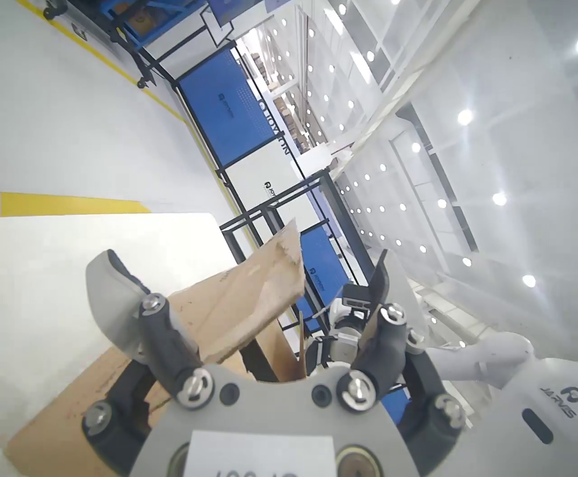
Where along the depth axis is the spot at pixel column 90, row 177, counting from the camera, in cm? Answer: about 114.8 centimeters
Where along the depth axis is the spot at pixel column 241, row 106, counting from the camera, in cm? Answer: about 292.4 centimeters
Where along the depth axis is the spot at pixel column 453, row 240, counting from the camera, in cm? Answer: about 463.8 centimeters
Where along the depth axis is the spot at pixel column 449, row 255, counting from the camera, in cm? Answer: about 490.4 centimeters
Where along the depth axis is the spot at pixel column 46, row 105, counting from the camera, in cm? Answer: about 102.7 centimeters
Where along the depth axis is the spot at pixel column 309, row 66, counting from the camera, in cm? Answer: about 457.7 centimeters
